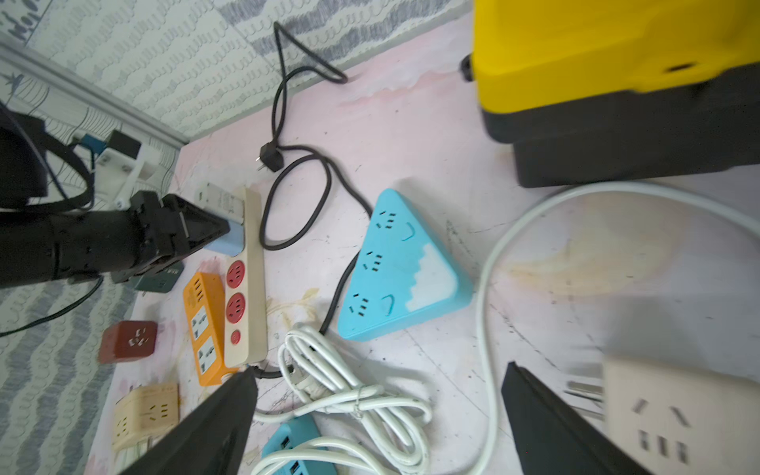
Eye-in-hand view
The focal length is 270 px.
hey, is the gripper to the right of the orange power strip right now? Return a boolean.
True

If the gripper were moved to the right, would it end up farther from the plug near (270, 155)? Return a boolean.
True

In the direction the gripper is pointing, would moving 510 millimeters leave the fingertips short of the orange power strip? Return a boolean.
False

